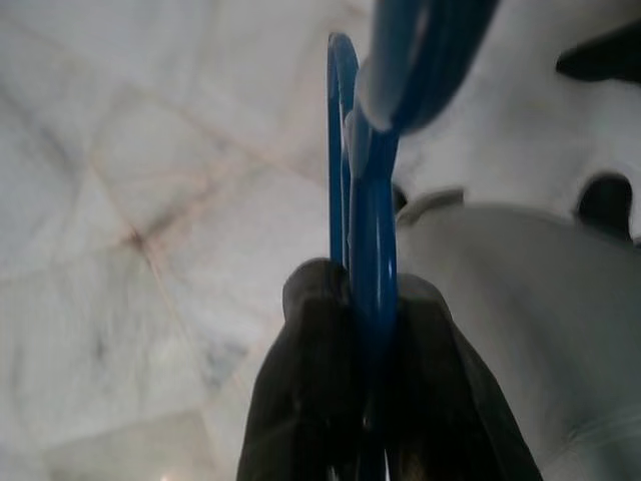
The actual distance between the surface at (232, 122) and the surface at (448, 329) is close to 61 centimeters.
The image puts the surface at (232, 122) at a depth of 62 centimeters.
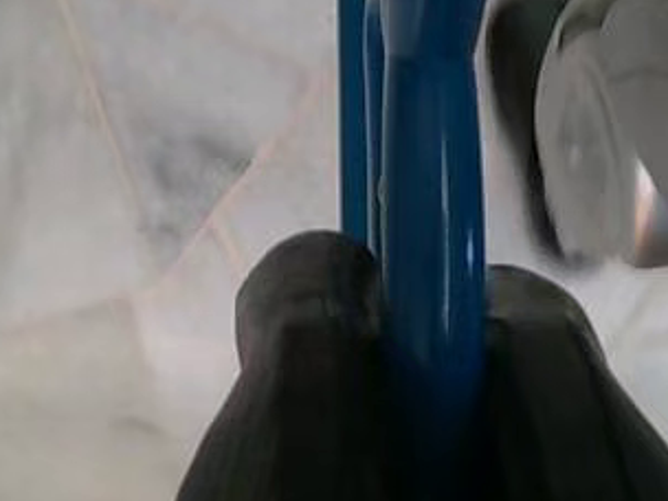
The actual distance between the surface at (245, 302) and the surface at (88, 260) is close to 61 centimeters.
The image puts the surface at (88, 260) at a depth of 67 centimeters.
